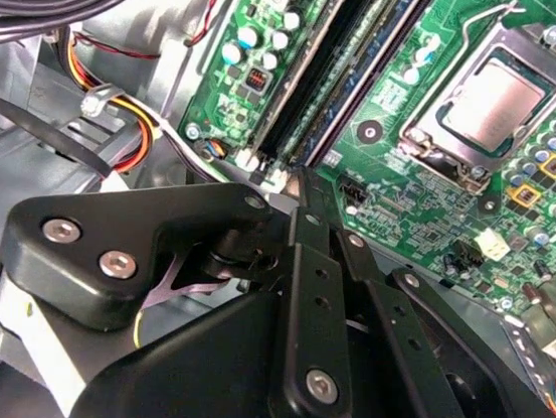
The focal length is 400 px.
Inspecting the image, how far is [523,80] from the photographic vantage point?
16.9cm

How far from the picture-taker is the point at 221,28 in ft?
0.586

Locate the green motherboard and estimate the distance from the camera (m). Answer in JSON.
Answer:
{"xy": [440, 212], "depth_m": 0.209}

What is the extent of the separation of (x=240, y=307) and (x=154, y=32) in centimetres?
15.8

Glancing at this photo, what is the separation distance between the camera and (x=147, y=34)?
191 mm

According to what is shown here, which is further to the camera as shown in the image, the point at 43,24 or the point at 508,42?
the point at 508,42

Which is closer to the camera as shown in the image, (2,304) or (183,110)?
(2,304)

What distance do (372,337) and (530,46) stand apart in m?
0.144

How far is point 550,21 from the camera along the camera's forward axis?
6.35 inches

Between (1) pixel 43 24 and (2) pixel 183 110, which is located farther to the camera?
(2) pixel 183 110

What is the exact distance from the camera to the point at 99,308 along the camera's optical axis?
0.070m

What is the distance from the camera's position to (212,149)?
19.4cm

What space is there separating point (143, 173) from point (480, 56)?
0.174m

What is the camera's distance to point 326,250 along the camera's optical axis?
4.48 inches

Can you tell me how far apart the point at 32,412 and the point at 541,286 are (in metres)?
0.267

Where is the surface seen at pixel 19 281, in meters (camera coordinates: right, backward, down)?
(-0.047, -0.072, 0.013)

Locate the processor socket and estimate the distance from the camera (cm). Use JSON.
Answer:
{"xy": [491, 105], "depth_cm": 17.4}

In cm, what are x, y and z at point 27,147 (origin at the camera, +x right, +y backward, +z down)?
(-8.5, -13.4, -2.1)

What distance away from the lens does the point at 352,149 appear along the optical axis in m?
0.196
